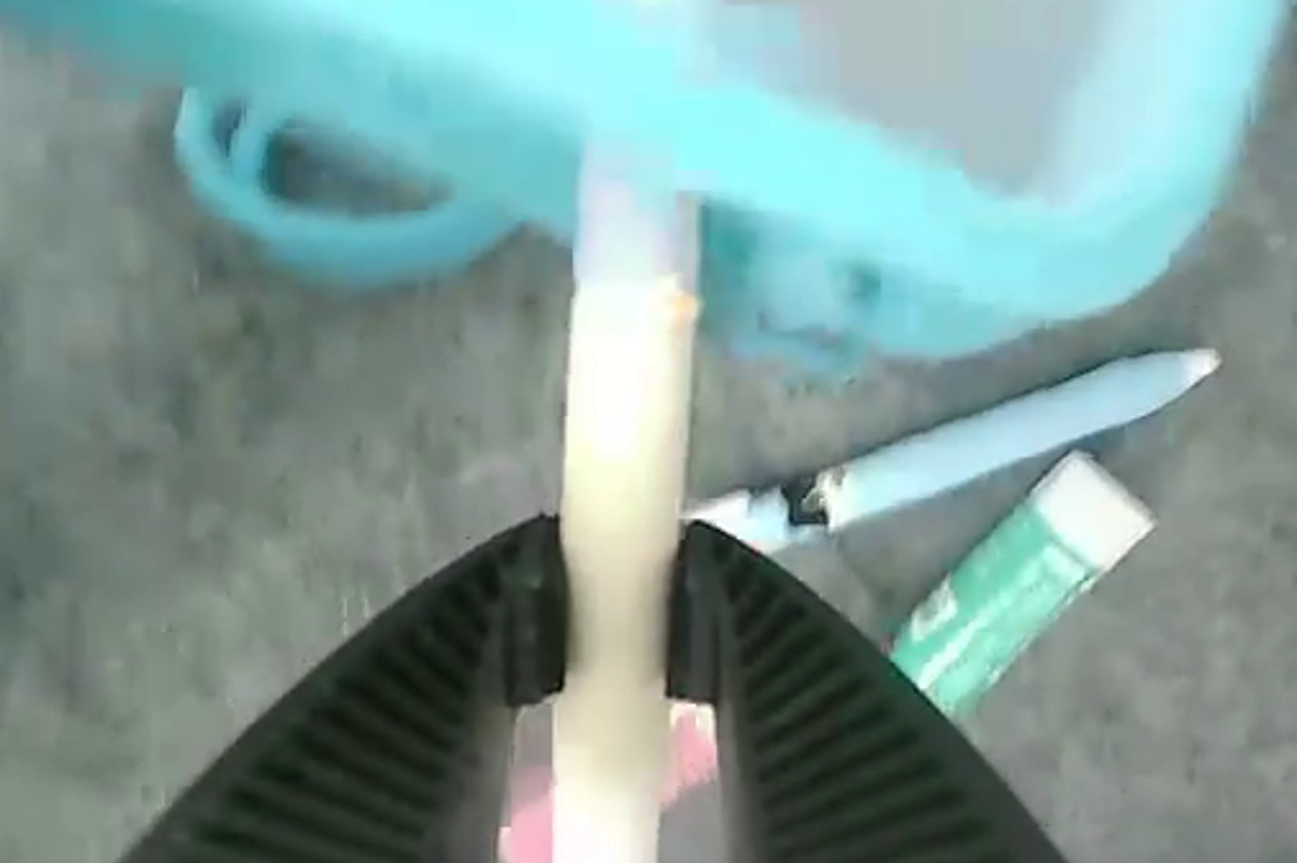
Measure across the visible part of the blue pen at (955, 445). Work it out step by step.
Actual span ≈ 1.3 cm
Edges: (948, 423), (969, 484)
Apparent span = sqrt((969 - 948)^2 + (484 - 423)^2) = 65 px
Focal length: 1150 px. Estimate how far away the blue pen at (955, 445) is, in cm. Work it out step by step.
Distance = focal length * actual span / apparent span = 1150 * 1.3 / 65 = 23.0 cm
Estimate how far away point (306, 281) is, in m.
0.210
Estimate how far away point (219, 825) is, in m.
0.085
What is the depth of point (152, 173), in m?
0.203
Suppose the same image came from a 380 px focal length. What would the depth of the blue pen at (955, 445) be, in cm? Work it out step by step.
Distance = focal length * actual span / apparent span = 380 * 1.3 / 65 = 7.6 cm
